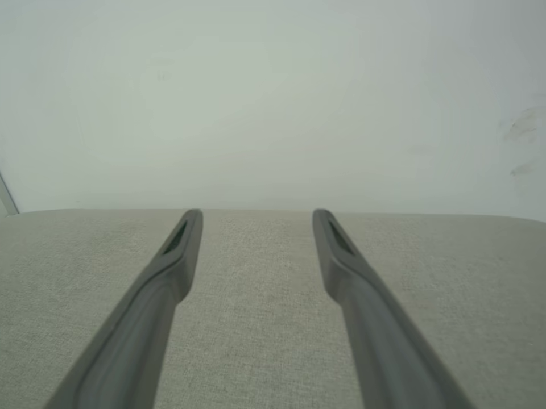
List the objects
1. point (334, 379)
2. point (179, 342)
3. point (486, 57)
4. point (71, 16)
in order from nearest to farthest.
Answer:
1. point (334, 379)
2. point (179, 342)
3. point (486, 57)
4. point (71, 16)

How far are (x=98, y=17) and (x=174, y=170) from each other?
380 mm

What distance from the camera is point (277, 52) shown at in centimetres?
55.8

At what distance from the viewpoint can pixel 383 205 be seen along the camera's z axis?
65.2 centimetres

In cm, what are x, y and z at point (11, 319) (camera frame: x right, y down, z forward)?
(-29.0, 12.8, 28.0)

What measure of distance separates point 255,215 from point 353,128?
285mm

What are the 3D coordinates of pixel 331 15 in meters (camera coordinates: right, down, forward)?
(0.111, -0.355, 0.518)

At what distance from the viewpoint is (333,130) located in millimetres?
602

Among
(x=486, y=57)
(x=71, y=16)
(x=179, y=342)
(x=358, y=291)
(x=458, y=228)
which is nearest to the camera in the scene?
(x=358, y=291)

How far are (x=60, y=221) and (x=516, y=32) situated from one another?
0.92m

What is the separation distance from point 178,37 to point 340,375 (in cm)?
65.9

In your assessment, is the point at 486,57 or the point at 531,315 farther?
the point at 486,57

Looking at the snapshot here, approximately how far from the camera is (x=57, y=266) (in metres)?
0.36

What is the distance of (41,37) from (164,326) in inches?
34.90

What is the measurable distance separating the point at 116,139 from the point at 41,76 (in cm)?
25.3

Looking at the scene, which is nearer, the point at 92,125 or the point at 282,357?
the point at 282,357

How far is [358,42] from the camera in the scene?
1.737ft

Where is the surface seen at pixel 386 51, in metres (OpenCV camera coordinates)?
(0.214, -0.288, 0.529)

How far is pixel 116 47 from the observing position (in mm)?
604

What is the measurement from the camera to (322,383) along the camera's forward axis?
0.708 ft

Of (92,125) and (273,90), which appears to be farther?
(92,125)

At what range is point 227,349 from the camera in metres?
0.24

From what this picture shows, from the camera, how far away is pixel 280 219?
469 mm
